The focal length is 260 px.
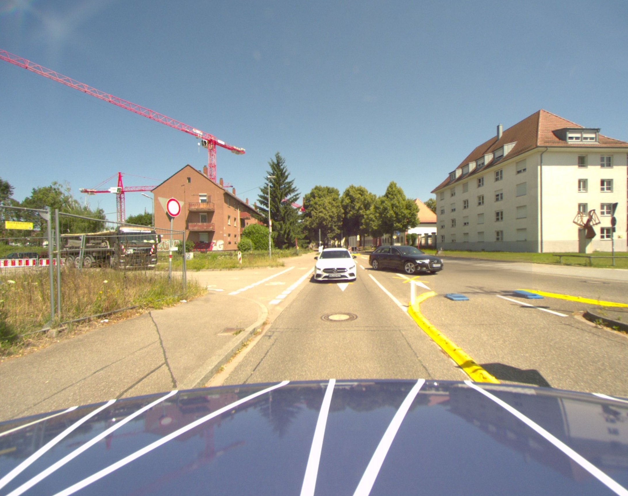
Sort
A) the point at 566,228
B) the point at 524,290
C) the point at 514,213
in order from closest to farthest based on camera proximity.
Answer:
the point at 524,290 → the point at 566,228 → the point at 514,213

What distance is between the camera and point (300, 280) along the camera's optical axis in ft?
42.0

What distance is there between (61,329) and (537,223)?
3711 cm

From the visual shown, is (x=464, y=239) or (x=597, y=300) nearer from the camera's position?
(x=597, y=300)

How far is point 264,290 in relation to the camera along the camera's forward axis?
34.1 ft

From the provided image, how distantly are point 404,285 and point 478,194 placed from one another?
35.8 meters

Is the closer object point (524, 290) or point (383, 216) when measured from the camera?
point (524, 290)

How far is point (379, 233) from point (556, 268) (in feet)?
111

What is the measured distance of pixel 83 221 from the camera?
47191 mm

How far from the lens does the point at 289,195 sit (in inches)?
1960

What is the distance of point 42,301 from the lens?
445 centimetres

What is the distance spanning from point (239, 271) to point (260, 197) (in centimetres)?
3386

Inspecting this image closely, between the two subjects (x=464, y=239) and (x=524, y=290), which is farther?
(x=464, y=239)

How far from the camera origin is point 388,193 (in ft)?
130

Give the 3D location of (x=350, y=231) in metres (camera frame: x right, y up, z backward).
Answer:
(9.99, 4.58, -70.84)

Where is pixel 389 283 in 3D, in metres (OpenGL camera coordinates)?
(3.14, -1.48, -10.66)

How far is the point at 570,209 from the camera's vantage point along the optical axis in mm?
26900

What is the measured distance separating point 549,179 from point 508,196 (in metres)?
4.99

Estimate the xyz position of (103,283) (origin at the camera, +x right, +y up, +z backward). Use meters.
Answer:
(-4.53, -0.77, -6.04)

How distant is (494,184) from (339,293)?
3597 cm

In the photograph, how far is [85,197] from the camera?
50.7 meters

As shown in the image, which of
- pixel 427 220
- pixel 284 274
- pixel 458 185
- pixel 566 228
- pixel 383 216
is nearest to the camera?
pixel 284 274

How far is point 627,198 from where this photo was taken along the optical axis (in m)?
27.0
